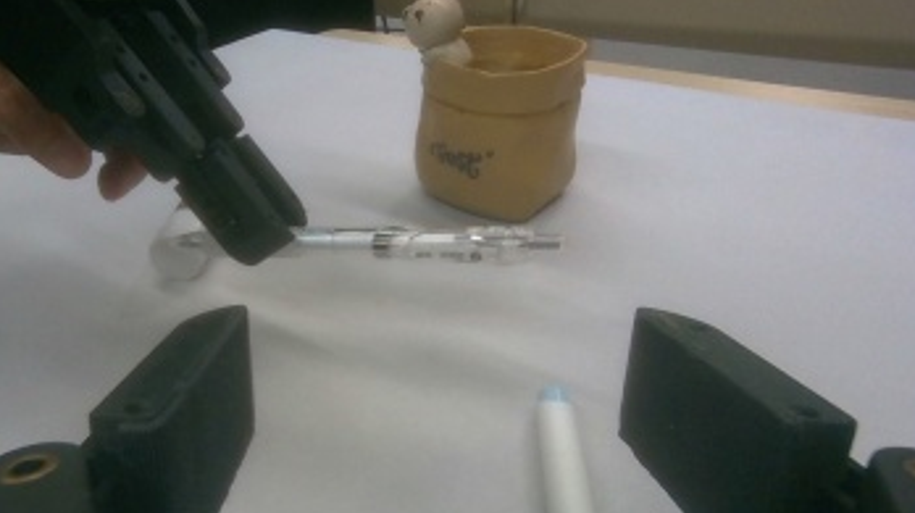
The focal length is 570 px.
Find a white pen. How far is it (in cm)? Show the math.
Location: (569, 509)
Edges: (549, 507), (590, 500)
Size in pixels = √((590 - 549)² + (507 - 500)²) = 42 px
Actual size ≈ 1.2 cm
Distance from the camera = focal length × actual size / size in pixels = 570 × 1.2 / 42 = 16.3 cm
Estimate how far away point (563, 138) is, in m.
0.28
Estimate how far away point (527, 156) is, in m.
0.27
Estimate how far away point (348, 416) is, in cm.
20.6
